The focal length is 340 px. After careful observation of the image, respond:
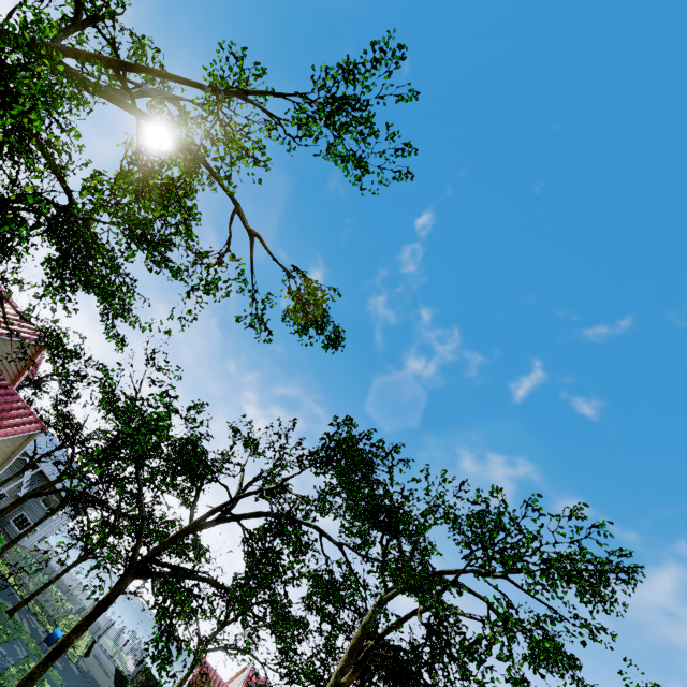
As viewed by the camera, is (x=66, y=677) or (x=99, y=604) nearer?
(x=99, y=604)

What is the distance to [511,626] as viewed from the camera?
1672 cm

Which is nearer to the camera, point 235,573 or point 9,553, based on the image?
point 235,573

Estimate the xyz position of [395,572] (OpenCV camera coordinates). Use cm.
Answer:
(186, 821, 1230)

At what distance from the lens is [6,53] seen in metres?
10.4

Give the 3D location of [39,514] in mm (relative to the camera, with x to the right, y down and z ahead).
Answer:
(-37209, 20934, 42000)

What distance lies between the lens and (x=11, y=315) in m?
21.7

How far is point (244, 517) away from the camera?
13875 millimetres

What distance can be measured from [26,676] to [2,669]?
11.0m

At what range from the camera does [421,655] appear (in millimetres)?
26188

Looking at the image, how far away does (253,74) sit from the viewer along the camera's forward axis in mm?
20828

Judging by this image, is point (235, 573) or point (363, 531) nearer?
point (235, 573)

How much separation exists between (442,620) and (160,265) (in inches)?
1412

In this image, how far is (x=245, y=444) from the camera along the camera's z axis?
19344mm

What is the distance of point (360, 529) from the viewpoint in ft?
89.6

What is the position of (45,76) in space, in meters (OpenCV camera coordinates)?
(-8.01, -7.17, 9.23)

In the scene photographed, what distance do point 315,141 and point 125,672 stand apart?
70.0m

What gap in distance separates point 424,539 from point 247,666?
29.8m

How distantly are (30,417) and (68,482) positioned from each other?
34.7 m

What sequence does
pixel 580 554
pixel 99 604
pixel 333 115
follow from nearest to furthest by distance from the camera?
1. pixel 99 604
2. pixel 333 115
3. pixel 580 554

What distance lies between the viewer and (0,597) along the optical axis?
2425cm

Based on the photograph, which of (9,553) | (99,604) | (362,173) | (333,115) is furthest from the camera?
(9,553)

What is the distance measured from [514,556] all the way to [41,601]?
1637 inches
